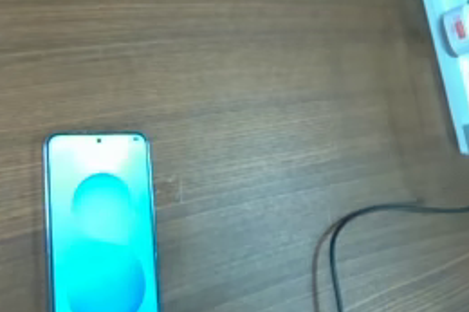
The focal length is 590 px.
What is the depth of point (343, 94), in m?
0.52
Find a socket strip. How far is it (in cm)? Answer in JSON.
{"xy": [464, 71], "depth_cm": 59.5}
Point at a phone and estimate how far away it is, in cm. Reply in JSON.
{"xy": [100, 188], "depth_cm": 36.8}
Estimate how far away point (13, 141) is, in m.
0.35
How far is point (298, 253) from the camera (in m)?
0.45
